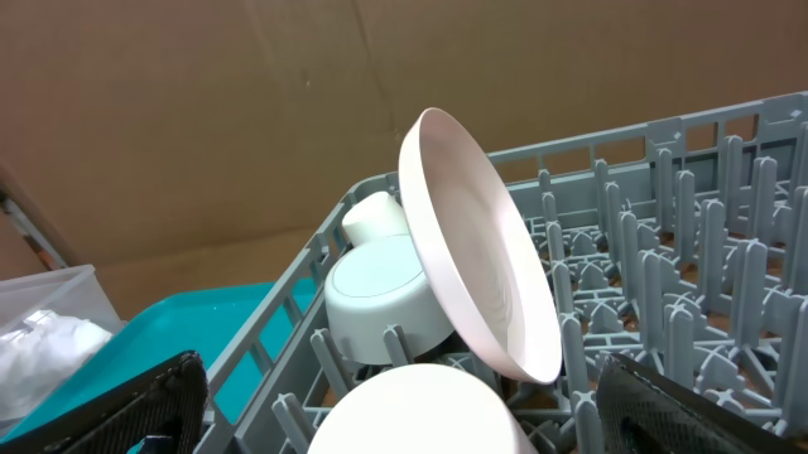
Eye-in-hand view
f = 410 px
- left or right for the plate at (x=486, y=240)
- right
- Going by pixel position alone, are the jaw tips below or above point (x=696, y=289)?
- below
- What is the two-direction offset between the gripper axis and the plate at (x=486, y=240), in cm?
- 6.6 centimetres to the right; 7.3 centimetres down
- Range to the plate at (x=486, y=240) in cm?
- about 32.1 centimetres
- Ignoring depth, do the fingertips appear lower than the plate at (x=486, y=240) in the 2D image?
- yes
